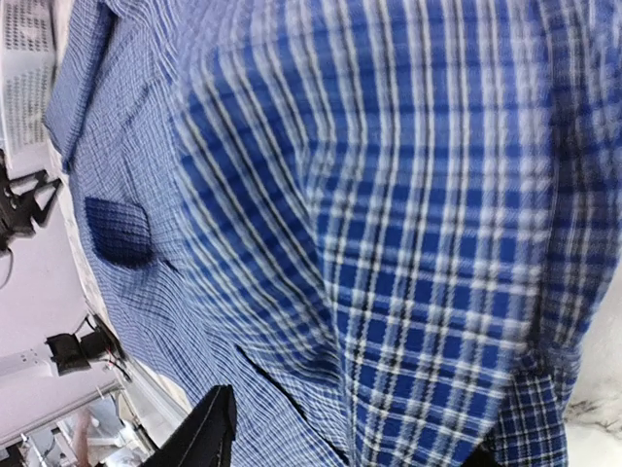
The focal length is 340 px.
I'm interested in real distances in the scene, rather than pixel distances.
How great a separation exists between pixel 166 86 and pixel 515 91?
0.183m

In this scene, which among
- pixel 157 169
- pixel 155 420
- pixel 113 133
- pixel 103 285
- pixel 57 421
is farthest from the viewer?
pixel 57 421

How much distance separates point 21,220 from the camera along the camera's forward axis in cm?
34.8

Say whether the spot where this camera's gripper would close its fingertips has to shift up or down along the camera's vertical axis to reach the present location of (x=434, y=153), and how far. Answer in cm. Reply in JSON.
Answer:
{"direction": "up", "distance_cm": 7.2}

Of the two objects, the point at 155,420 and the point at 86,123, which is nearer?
the point at 86,123

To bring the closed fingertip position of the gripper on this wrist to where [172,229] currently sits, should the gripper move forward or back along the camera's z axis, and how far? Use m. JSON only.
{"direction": "forward", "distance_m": 0.124}

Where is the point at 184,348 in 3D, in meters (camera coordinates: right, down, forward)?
(-0.103, 0.102, 0.267)

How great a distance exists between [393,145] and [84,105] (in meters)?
0.346

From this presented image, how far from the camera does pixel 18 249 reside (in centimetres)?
63.8

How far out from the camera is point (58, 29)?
1.250 feet

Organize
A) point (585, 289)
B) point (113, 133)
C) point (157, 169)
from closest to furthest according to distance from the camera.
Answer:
1. point (585, 289)
2. point (157, 169)
3. point (113, 133)

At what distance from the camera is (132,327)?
0.391 metres

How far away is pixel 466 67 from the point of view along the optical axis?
2.60 inches

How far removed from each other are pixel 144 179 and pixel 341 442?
0.222m

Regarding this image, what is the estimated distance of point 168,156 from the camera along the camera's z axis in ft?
0.644

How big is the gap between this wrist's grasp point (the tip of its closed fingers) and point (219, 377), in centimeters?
16.7

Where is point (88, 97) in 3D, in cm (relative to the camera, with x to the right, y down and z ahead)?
(-22.4, -14.0, 28.3)

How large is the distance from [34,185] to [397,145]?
0.482 m

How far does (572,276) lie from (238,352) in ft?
0.604

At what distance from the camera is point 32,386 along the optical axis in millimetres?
652

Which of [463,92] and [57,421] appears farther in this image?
[57,421]

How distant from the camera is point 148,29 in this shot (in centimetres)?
17.7

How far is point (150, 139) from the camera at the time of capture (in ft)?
0.694

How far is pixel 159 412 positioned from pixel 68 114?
0.527m

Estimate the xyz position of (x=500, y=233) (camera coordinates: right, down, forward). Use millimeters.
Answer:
(47, 1, 71)

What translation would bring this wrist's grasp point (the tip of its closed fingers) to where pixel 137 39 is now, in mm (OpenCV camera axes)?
(-118, -187, 97)

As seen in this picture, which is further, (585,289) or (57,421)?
(57,421)
